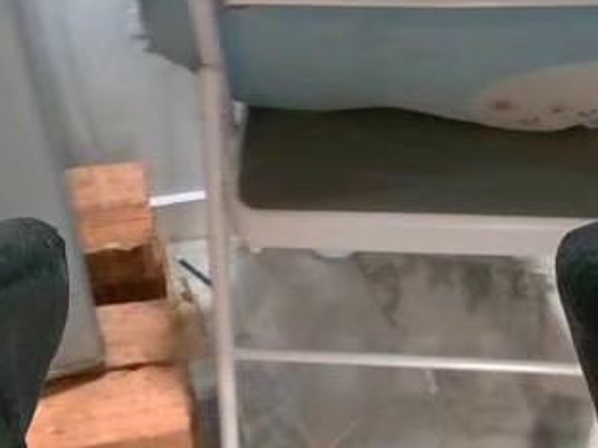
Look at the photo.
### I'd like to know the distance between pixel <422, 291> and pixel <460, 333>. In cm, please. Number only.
9.1

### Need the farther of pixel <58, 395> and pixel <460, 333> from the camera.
pixel <460, 333>

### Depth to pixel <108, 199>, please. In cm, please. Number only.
102.9

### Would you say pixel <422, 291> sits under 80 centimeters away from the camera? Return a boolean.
false

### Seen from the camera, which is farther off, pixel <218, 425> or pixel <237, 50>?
pixel <218, 425>

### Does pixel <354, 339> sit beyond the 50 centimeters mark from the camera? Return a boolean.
true

